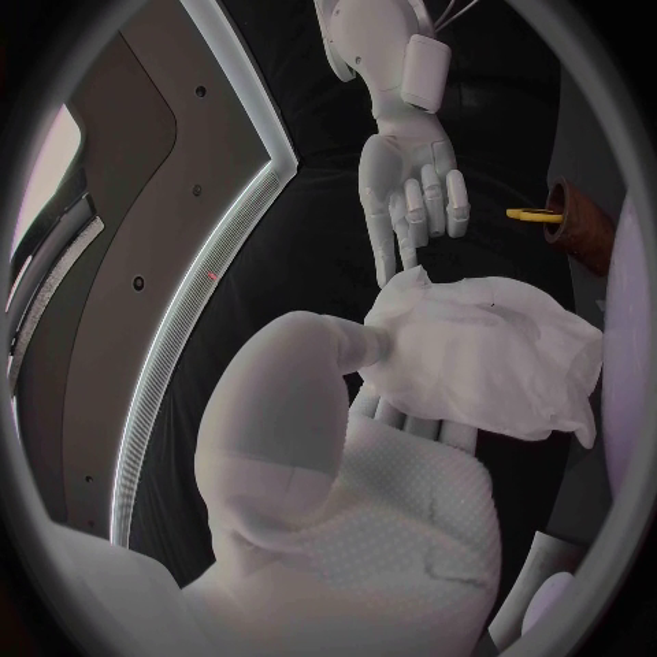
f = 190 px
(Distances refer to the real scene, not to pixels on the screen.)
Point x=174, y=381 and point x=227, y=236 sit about 91.3 centimeters from each other.
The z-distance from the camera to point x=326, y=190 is 102.7 centimeters.
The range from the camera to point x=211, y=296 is 115.0 centimeters.
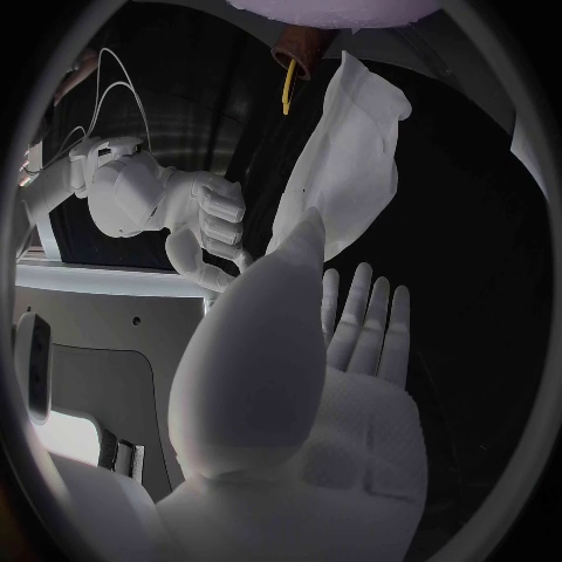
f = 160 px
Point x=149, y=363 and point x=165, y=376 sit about 16.8 centimeters from each other.
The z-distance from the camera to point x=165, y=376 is 98.7 centimeters.
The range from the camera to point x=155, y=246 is 118.0 centimeters.
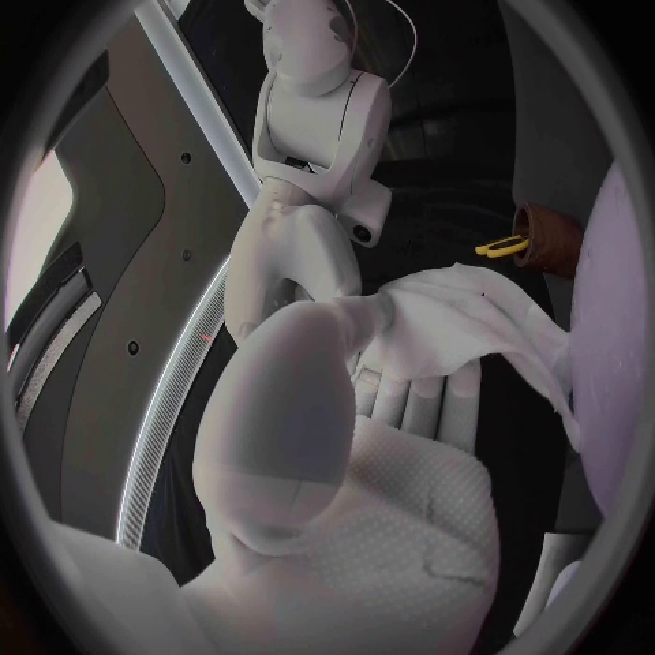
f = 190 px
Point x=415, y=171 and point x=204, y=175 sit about 139.2 centimeters from each other.
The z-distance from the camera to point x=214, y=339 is 119.0 centimeters.
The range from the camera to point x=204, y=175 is 96.0 centimeters.
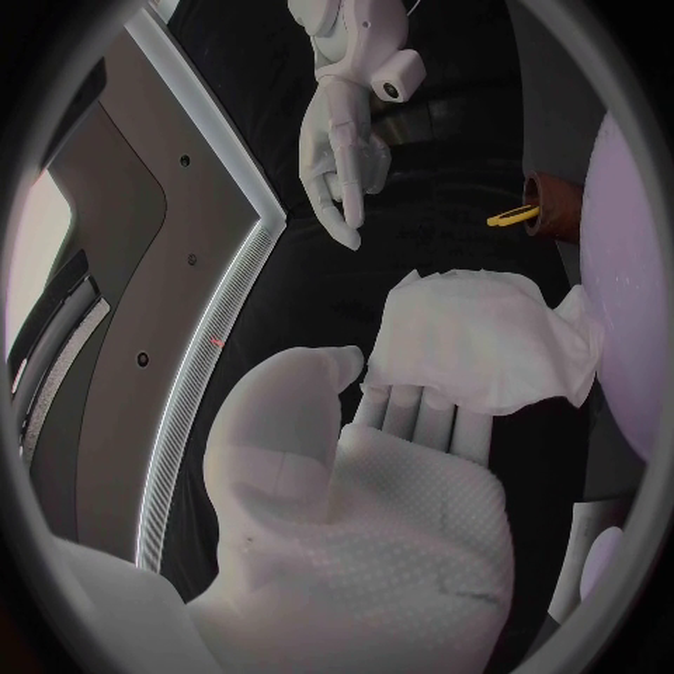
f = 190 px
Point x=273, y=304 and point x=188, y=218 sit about 76.4 centimeters from each other.
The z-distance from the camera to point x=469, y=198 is 68.9 centimeters.
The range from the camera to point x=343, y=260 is 94.8 centimeters.
